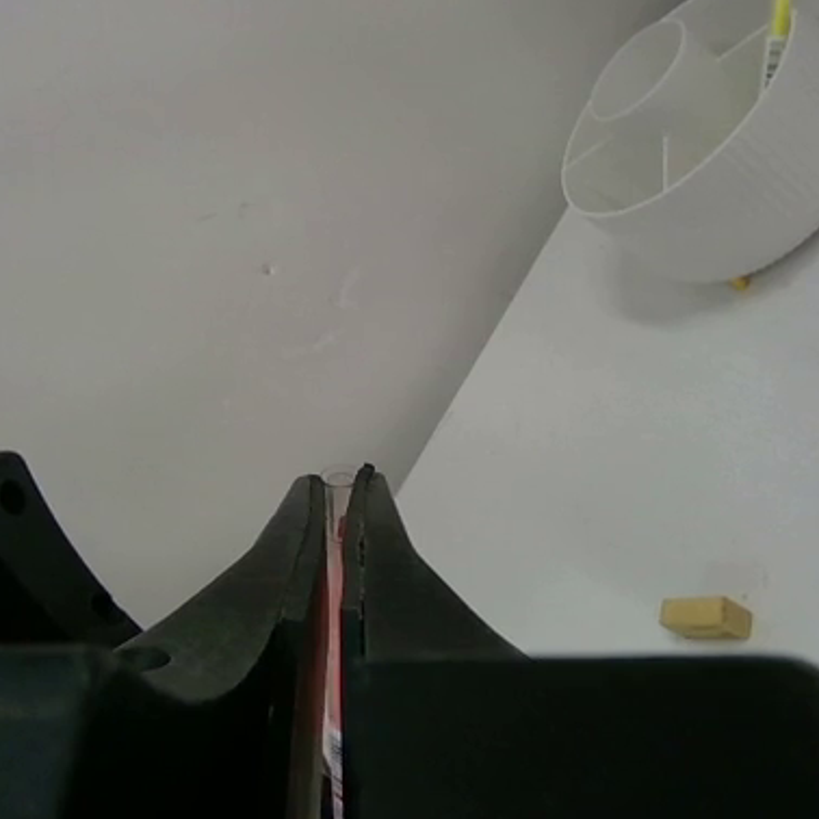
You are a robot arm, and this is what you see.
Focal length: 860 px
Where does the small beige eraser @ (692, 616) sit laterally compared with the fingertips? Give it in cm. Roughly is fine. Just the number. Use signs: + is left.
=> -14
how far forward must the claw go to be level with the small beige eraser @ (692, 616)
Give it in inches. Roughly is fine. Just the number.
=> 3
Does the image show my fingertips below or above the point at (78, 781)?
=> above
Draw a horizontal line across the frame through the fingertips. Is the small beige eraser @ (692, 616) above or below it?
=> below
